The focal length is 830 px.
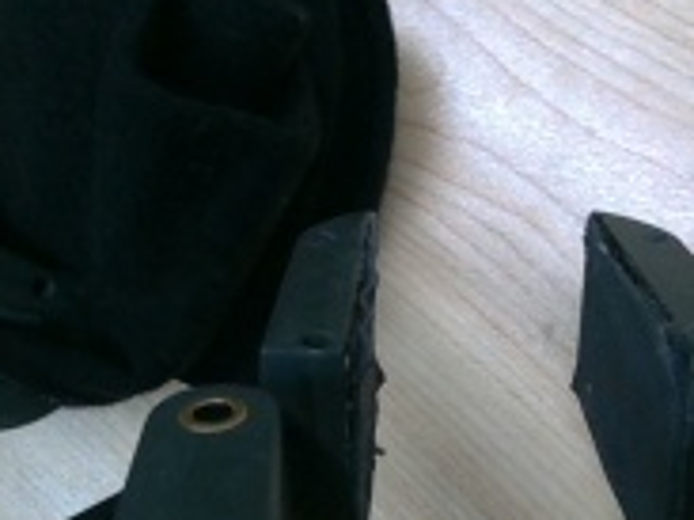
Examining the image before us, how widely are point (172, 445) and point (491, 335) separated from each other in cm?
7.9

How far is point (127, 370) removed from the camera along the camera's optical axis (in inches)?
5.24

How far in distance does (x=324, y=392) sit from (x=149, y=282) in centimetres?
6.9

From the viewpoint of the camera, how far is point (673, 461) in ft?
0.231

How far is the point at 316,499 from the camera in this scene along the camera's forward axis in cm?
7.3

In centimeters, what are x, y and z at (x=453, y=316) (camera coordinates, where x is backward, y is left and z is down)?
(-13.7, -1.8, 0.9)

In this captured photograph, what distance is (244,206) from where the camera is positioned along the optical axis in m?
0.116

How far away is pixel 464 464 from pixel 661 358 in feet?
0.213

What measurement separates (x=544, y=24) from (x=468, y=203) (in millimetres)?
34

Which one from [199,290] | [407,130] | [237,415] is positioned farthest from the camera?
[407,130]

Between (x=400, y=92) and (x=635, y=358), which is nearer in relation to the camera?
(x=635, y=358)

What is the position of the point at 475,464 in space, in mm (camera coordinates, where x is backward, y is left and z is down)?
(-131, -21, 33)

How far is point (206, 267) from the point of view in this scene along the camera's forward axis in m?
0.121

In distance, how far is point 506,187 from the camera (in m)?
0.138

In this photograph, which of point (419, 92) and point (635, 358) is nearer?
point (635, 358)

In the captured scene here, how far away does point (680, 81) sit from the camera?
0.131 metres

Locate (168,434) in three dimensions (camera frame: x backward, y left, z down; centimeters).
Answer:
(-6.6, 1.4, 1.4)

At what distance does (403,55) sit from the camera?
14.8cm

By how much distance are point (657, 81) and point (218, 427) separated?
99 millimetres

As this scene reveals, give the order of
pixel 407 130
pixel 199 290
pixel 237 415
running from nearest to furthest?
pixel 237 415, pixel 199 290, pixel 407 130

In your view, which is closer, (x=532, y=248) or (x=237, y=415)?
(x=237, y=415)

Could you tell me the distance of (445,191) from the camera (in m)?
0.141

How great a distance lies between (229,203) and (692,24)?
0.268ft
